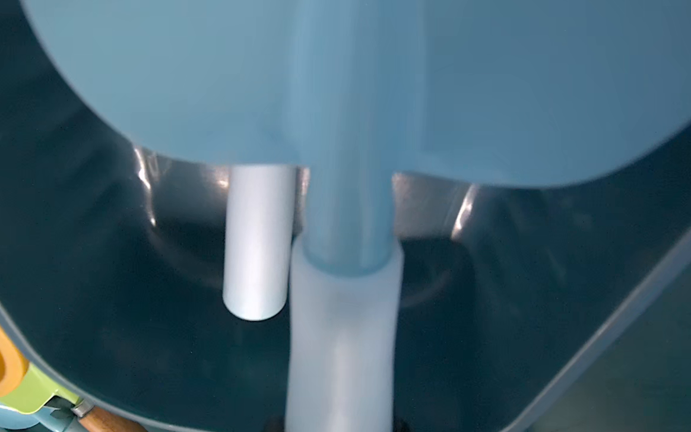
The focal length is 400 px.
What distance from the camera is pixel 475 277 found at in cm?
16.2

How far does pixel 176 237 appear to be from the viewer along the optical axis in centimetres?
17.2

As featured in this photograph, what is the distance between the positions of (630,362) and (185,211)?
0.775 ft

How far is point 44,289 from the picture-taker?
0.119 metres

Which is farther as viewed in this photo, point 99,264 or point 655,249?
point 99,264

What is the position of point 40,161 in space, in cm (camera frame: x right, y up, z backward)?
(-8.8, 1.5, -11.0)

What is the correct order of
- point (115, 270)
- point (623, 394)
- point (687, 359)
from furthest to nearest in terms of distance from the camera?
point (623, 394), point (687, 359), point (115, 270)

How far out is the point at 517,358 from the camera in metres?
0.133

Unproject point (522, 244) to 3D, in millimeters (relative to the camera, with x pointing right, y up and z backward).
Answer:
(58, -9, -138)

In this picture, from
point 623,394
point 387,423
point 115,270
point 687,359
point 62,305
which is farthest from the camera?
point 623,394

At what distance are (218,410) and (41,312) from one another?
70 millimetres

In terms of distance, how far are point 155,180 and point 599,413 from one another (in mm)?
281

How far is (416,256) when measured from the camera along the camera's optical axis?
174 mm

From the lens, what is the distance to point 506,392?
134mm

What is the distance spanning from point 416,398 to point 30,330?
0.135 meters

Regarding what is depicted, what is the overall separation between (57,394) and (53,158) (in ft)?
0.763

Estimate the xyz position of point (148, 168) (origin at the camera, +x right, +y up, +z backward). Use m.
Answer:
(-0.078, 0.018, -0.152)

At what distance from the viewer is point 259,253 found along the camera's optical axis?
0.438ft

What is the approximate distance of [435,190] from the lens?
154 mm

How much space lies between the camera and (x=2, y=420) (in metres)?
0.295

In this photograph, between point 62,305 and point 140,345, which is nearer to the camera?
point 62,305

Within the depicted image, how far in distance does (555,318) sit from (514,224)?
0.034 meters

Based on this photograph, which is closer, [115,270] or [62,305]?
[62,305]
